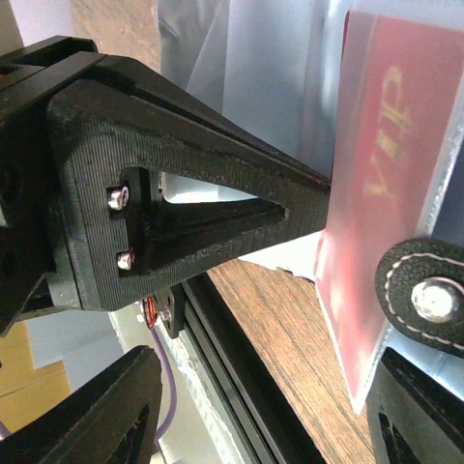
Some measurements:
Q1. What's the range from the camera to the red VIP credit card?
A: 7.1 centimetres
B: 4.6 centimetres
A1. A

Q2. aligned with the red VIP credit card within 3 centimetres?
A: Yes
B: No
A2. B

